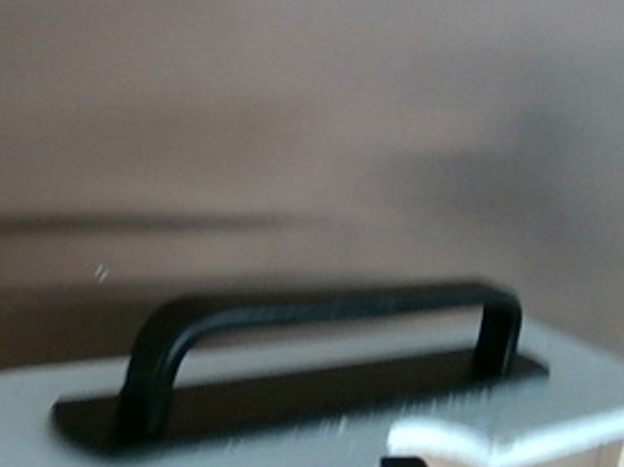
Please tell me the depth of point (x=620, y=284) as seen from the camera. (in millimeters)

703 millimeters or so.

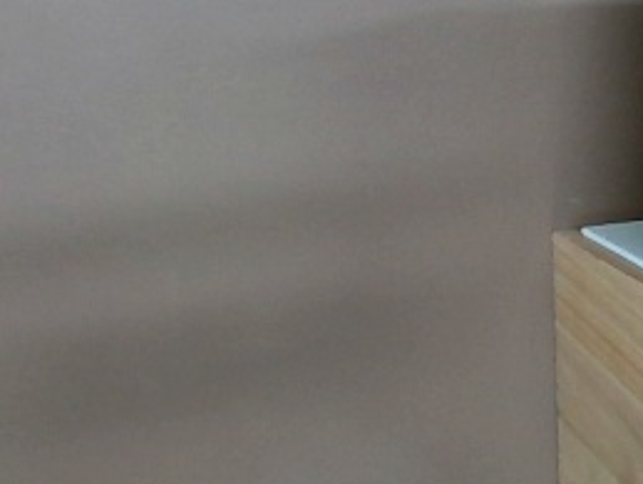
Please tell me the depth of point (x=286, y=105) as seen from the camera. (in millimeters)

596 millimeters or so.

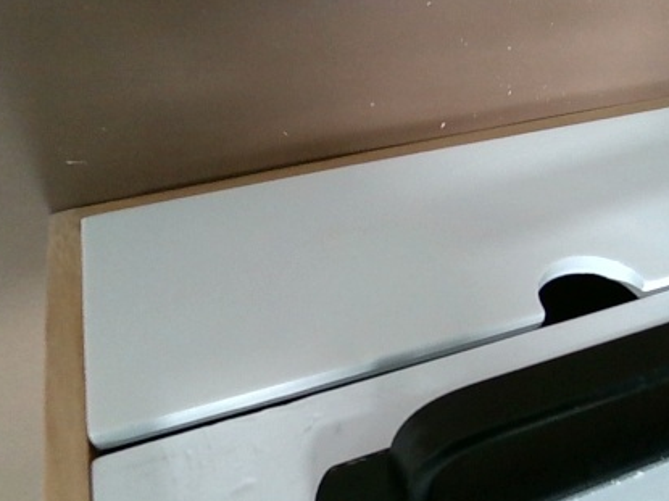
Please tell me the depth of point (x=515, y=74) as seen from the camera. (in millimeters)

268 millimeters or so.

